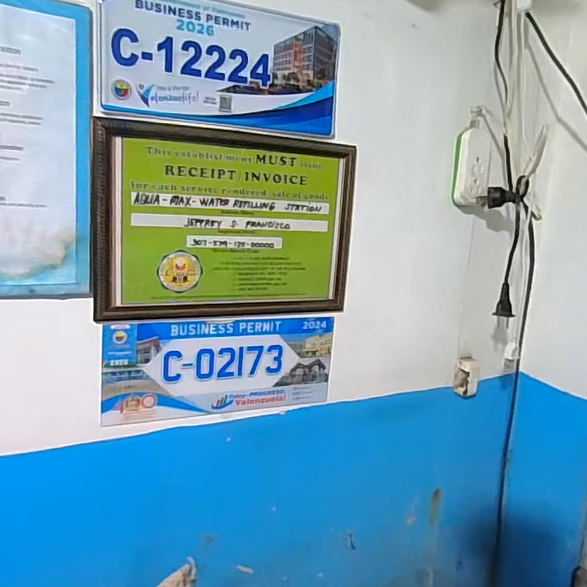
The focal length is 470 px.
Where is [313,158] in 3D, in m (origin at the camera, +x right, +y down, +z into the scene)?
(0.026, -0.174, 0.599)

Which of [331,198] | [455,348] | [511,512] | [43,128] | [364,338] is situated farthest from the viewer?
[511,512]

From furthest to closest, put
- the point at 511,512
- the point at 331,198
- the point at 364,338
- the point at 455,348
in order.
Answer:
the point at 511,512, the point at 455,348, the point at 364,338, the point at 331,198

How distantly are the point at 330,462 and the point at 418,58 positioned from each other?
59.0 cm

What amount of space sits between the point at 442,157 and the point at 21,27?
1.777 ft

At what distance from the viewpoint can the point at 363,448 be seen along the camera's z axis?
74.0 cm

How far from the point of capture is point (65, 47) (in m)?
0.466

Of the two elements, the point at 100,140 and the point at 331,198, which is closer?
the point at 100,140

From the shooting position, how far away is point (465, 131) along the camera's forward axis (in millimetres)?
671

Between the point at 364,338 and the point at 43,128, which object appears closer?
the point at 43,128

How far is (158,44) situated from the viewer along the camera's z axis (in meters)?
0.498

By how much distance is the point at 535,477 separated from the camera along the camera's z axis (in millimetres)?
828

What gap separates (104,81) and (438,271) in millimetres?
521

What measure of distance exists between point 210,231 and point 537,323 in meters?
0.616

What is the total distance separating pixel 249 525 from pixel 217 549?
53mm

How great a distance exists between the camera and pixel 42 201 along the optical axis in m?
0.485

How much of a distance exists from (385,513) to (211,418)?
1.159ft

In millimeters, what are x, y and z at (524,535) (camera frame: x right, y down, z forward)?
(399, 418, 839)

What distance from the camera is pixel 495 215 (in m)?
0.757

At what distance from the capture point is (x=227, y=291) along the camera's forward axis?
59.3 cm

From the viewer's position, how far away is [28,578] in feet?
1.938

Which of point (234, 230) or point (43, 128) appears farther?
point (234, 230)

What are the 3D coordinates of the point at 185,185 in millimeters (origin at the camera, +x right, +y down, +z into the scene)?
(-128, -127, 544)
